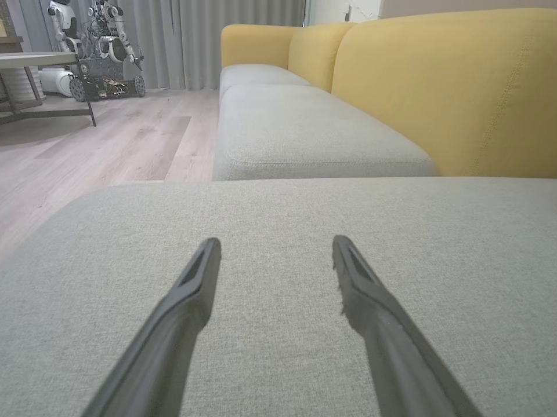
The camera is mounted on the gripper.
Tell me by how much the point at column 487, row 265 is farther from the camera than the point at column 413, row 353. I need it in inches.
9.1
what depth is the point at column 180, row 312 at
I need it in inches.
2.8
Compared to the point at column 332, row 355, how much farther from the lens is the point at column 27, row 249? I need it in inches.
4.2
Let me know the depth of the point at column 382, row 315. I need it in inches.
2.8
distance from camera to the point at column 0, row 56? I need it in inches.
62.3
